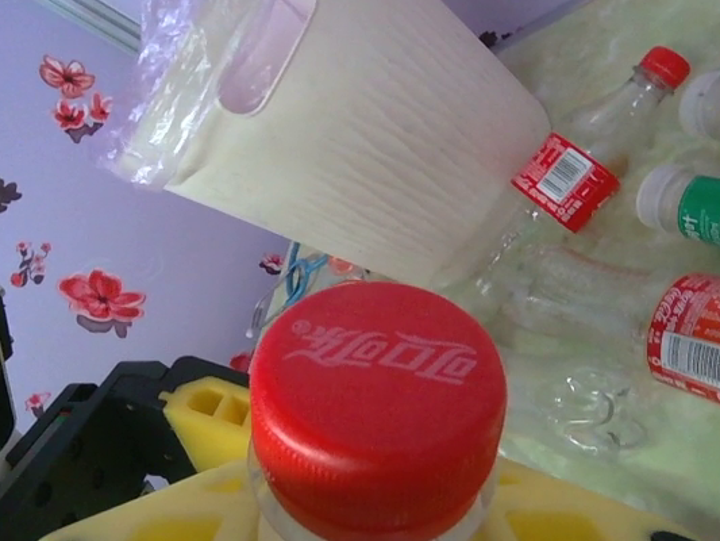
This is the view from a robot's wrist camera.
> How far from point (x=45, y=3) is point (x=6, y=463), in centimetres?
80.4 centimeters
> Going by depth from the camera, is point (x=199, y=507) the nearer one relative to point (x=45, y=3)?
yes
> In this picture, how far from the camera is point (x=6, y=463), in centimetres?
15.4 centimeters
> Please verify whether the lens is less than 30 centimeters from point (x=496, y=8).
no
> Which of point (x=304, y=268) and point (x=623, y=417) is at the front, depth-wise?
point (x=623, y=417)
